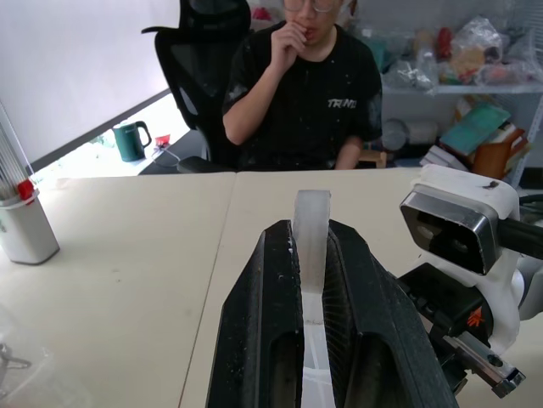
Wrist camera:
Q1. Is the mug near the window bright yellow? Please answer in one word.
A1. No

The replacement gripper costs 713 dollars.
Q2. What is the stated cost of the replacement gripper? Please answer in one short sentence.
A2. The replacement gripper costs 713 dollars.

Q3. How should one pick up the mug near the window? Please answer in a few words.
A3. Hold it upright by its handle.

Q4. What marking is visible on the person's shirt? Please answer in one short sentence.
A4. The shirt bears light-coloured lettering on the chest.

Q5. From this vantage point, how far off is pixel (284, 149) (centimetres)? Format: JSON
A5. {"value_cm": 95.9}

